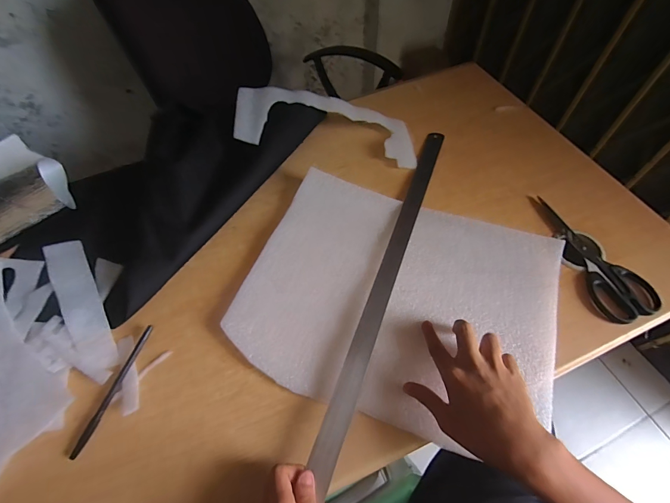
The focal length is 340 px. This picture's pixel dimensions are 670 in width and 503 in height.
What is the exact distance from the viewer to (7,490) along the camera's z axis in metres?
0.346

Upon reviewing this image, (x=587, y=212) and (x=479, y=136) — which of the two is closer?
(x=587, y=212)

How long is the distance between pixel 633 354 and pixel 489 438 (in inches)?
45.14

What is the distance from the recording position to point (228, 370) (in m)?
0.404

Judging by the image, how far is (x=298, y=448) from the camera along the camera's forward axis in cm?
36.0

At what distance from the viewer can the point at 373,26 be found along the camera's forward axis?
114.9cm

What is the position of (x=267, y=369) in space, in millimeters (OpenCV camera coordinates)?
(-78, 138, 392)

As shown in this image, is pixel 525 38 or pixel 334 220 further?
pixel 525 38

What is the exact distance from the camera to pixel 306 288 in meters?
0.451

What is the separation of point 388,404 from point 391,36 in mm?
1217

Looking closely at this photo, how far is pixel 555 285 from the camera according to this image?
16.88 inches

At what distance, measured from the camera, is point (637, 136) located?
2.810 feet

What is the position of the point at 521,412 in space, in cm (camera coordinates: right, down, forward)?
(16.6, 14.3, 29.8)

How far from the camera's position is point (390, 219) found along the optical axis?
0.500 meters

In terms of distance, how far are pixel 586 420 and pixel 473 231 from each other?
995 mm

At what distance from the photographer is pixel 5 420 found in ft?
1.217

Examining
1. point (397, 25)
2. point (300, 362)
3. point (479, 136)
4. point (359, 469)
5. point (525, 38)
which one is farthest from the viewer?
point (397, 25)

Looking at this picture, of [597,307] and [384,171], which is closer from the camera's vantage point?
[597,307]

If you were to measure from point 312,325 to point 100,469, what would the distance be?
268mm

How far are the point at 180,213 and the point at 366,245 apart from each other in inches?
10.40

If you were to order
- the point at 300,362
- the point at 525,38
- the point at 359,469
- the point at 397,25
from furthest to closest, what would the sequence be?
1. the point at 397,25
2. the point at 525,38
3. the point at 300,362
4. the point at 359,469

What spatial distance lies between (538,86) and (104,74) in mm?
1295

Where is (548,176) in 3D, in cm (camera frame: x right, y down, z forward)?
(33.5, -11.8, 52.7)
